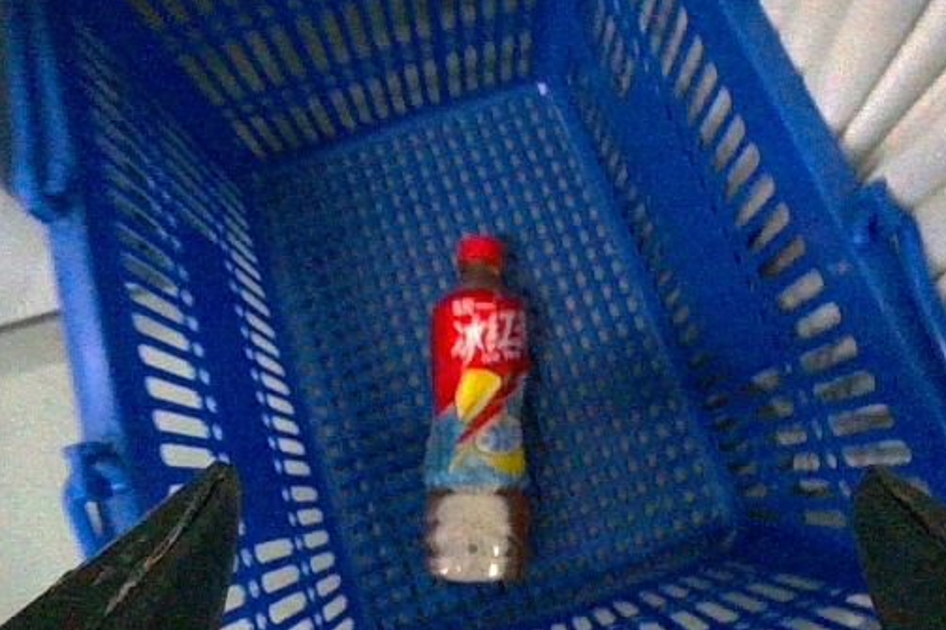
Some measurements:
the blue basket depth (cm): 49.4
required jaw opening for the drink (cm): 5.5
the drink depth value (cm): 44.8
